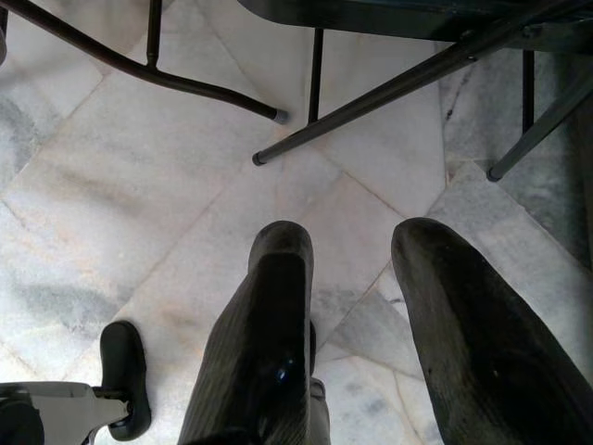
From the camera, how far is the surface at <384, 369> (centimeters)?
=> 63.5
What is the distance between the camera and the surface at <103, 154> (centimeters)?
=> 68.2
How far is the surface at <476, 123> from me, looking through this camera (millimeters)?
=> 669
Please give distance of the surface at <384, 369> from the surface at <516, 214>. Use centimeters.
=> 35.5
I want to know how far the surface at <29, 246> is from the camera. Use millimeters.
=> 670
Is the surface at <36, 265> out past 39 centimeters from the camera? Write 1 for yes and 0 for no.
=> 1
